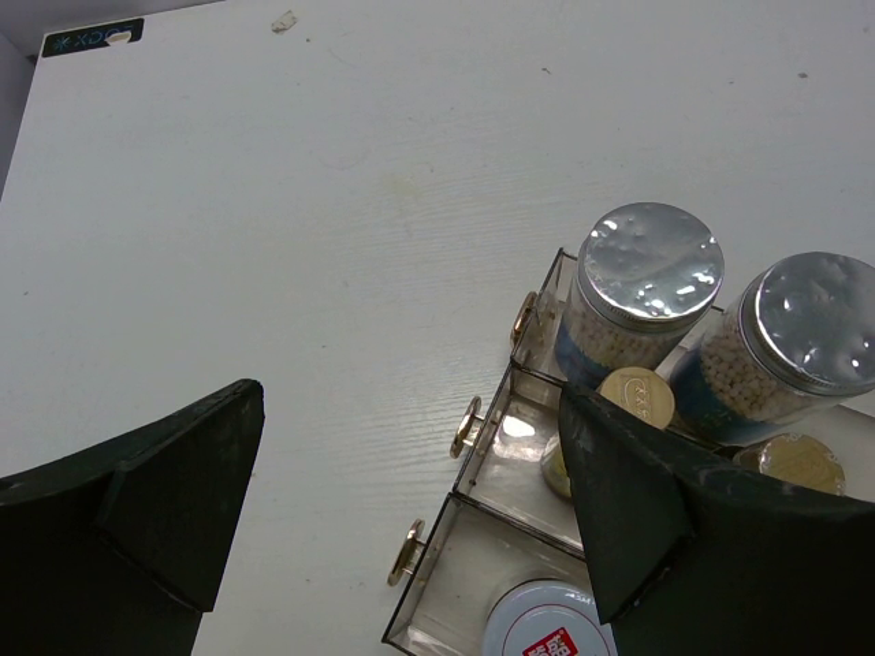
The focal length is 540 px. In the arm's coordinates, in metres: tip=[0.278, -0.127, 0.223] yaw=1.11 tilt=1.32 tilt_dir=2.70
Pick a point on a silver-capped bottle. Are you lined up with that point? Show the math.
Silver-capped bottle: at (648, 280)
Where the gripper would land, going straight down: (446, 498)
Gap right in the image ≈ 0.090 m
Gap up in the image ≈ 0.064 m
Image right, in the arm's axes = (cos(yaw), sin(yaw)) = (cos(1.11), sin(1.11)) = (0.445, 0.896)
Image up, in the arm's axes = (-sin(yaw), cos(yaw)) = (-0.896, 0.445)
Move = gap right × image right + gap up × image up = 0.090 × (0.445, 0.896) + 0.064 × (-0.896, 0.445) = (-0.017, 0.109) m
New position = tip + move = (0.278, -0.127) + (-0.017, 0.109) = (0.261, -0.018) m
Length of the move = √((-0.017)² + 0.109²) = 0.110 m
Lined up (within 0.02 m)? 0.110 ≥ 0.02, so no
